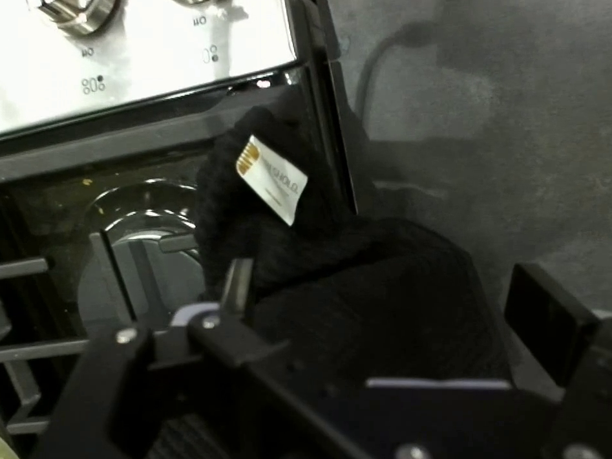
Is distance camera to the white tag near [275, 180] smaller than 57 cm?

Yes

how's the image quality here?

It's a bit soft and grainy, with deep shadows and a blown-out bright area at the top left.

how about the spot at [133, 310], is it farther than 80 cm from the camera

No

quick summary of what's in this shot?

A wrist-camera view of a black cloth with a white tag lying across the edge of a gas stove and a dark gray surface, with black gripper parts in the foreground.

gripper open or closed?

Looks open.

What's the distance between the white tag near [275, 180] and the spot at [242, 57]?

7.2 cm

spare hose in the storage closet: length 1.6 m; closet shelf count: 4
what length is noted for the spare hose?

The spare hose is noted as 1.6 m long.

